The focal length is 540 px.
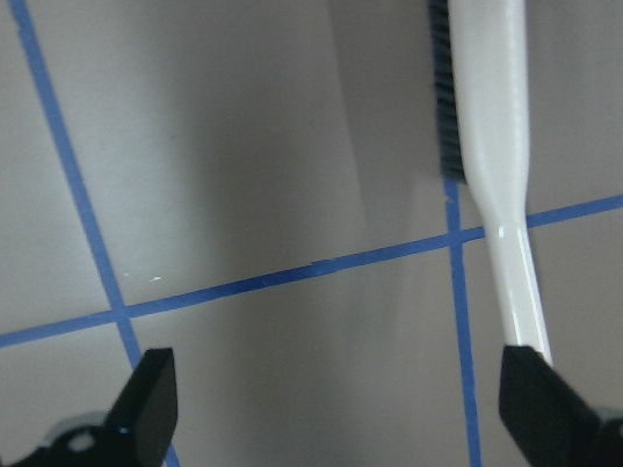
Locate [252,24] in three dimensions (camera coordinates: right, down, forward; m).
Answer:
(-0.035, -0.125, 0.322)

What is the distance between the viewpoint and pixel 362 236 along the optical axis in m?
0.378

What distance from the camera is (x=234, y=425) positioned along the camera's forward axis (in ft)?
1.386

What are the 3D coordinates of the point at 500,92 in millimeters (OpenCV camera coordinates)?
(103, -77, 298)

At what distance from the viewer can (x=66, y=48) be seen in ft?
1.034

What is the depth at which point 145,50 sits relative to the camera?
32.0 cm

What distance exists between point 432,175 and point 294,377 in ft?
0.595

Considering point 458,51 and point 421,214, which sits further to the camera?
point 421,214

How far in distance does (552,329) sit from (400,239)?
14.6 centimetres

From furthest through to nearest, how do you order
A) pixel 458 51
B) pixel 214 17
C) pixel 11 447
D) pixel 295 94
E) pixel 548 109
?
pixel 11 447, pixel 548 109, pixel 295 94, pixel 214 17, pixel 458 51

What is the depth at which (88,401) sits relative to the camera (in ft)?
1.315

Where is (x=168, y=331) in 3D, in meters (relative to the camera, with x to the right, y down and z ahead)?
(-0.102, 0.071, 0.388)

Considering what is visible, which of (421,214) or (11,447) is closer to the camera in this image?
(421,214)

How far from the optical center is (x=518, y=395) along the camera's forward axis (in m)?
0.132

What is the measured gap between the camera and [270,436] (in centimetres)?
43.0

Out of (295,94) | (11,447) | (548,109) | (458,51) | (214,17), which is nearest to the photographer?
(458,51)

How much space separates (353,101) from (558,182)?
0.157m

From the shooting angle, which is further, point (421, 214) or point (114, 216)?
point (421, 214)

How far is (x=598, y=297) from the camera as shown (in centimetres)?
41.5

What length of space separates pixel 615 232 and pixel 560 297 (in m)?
0.061

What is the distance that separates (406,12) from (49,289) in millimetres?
295

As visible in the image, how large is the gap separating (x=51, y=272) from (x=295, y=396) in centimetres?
19.9

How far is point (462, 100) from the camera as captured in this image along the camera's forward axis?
30.3 centimetres
